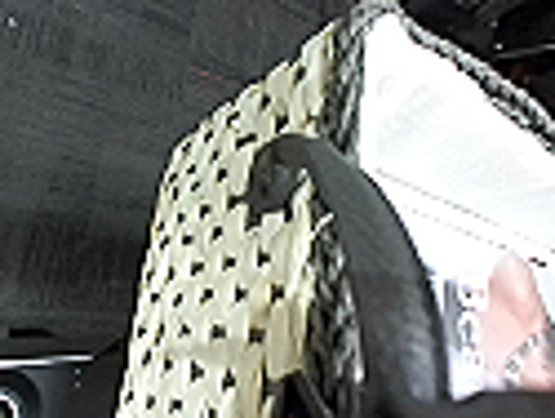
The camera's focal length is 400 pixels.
- How far is the dark carpet floor at (15, 166) from where the picture was taken in millimetres? Tell me briefly.
- Close to 694 mm.
- Quick one: depth of point (82, 86) in millimetres? Tell me briefly.
- Estimated at 800 mm.
- Give the depth of point (130, 64) relative to the camera. (in millimetres) Tell me briefly.
- Depth: 876 mm.
- How much is the distance from point (202, 60) to the dark carpet floor at (15, 166) in millimetres? Tell me briefly.
- It comes to 509 mm.
- In this picture, how far from the camera is point (157, 180) in millimetres? Tell me briefly.
- That's 850 mm.
- At what distance from the camera does point (64, 113) appear in millimetres? Tell me briefly.
- It's about 768 mm away.
- Give me the depth of point (95, 264). (in millimetres) Tell me briefly.
- Depth: 737 mm.
